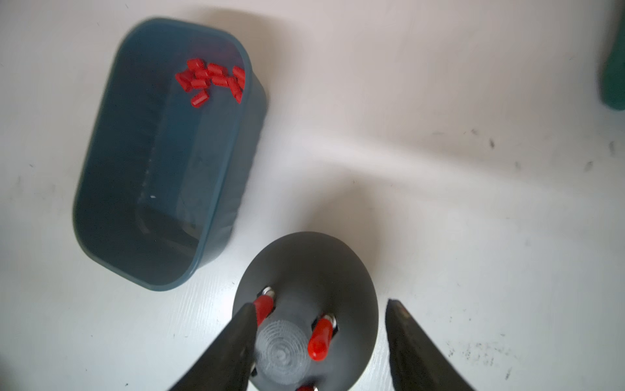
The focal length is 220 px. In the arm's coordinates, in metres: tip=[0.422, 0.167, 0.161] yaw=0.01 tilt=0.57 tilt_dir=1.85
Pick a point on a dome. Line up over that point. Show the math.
Dome: at (354, 271)
Going straight down, the gripper lands at: (333, 277)
Offset right in the image ≈ 0.015 m
Offset up in the image ≈ 0.001 m
Image right, in the arm's axes = (cos(yaw), sin(yaw)) = (cos(0.01), sin(0.01)) = (1.000, 0.010)
Image up, in the arm's axes = (-sin(yaw), cos(yaw)) = (-0.010, 1.000)
Move = offset right × image right + offset up × image up = 0.015 × (1.000, 0.010) + 0.001 × (-0.010, 1.000) = (0.015, 0.001) m
New position = tip + move = (0.422, 0.167) + (0.015, 0.001) = (0.437, 0.168) m
Length of the move = √(0.015² + 0.001²) = 0.015 m
Lined up before the move (within 0.02 m)? 0.015 < 0.02, so yes
